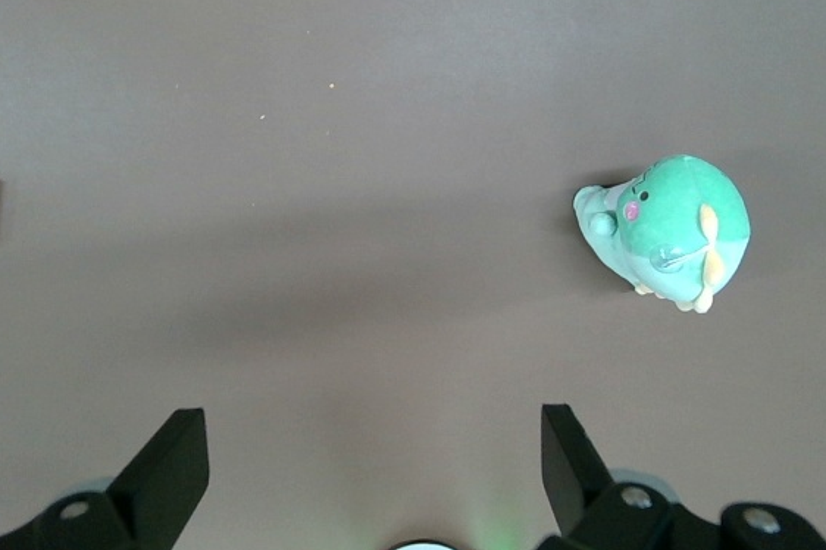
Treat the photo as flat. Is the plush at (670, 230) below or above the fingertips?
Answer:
Above
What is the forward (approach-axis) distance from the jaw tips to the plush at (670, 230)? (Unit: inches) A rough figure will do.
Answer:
Around 12 in
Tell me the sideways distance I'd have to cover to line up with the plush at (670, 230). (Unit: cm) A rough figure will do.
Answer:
22 cm to the right
